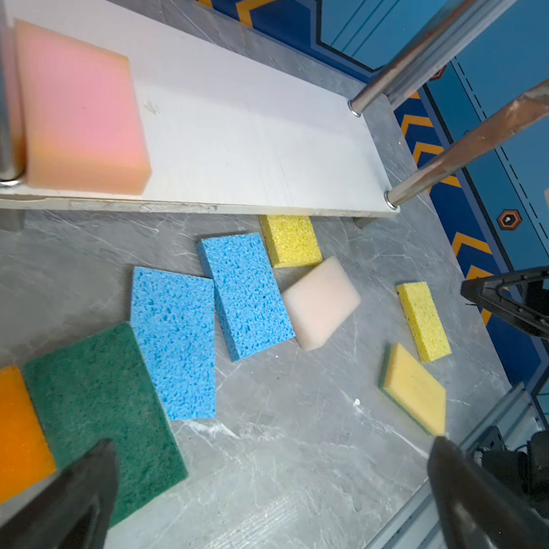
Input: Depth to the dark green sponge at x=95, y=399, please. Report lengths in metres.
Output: about 0.221 metres
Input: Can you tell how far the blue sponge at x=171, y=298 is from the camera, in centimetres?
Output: about 28.9 centimetres
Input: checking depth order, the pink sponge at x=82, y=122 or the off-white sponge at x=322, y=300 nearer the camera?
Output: the pink sponge
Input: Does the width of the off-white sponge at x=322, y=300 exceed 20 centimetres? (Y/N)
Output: N
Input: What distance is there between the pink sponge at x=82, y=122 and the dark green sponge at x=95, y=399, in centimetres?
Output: about 17.4 centimetres
